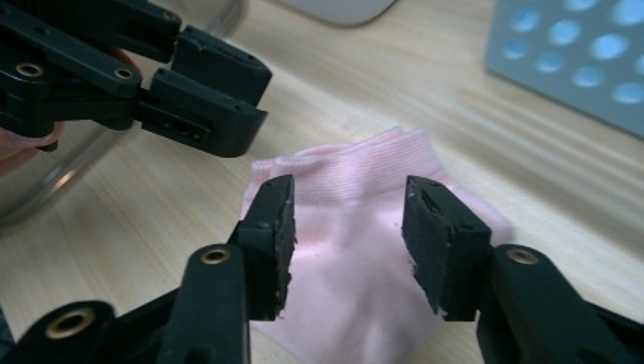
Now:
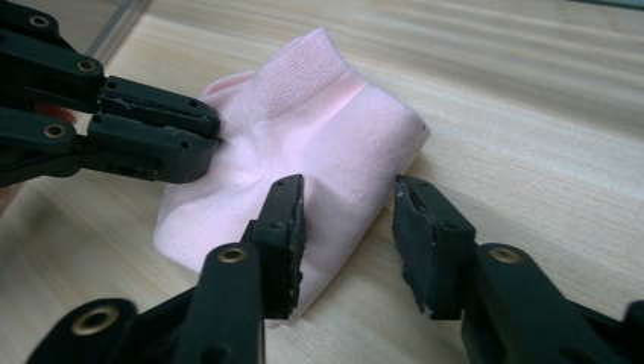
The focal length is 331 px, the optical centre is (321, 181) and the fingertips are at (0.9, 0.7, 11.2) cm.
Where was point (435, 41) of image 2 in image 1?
[515, 147]
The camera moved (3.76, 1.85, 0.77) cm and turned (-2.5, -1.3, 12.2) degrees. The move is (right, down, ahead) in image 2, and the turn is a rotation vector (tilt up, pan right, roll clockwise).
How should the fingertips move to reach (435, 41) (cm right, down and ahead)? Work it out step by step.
Match in image 1: (515, 147)
Lens distortion: small
Corrected for the turn = (515, 147) rotated by (2.5, 1.3, -12.2) degrees = (513, 90)
Shift in x = 513 - 435 = 78 px
Pixels from centre = 513 - 321 = 192 px
Depth = (focal length * move right - pixels from centre * move ahead) / shift = (331 * 3.76 - 192 * 0.77) / 78 = (1244.56 - 147.84) / 78 = 1096.72 / 78 = 14.1 cm
Right of the camera = (x - centre x) * depth / focal length = (435 - 321) * 14.1 / 331 = 4.9 cm
Down from the camera = (y - centre y) * depth / focal length = (41 - 181) * 14.1 / 331 = -6.0 cm
From the fingertips = (right, down, depth) - fingertips = (4.9, -6.0, 14.1) - (0.9, 0.7, 11.2) = (4.0, -6.7, 2.9) cm
Is that point where the fingertips would close? no
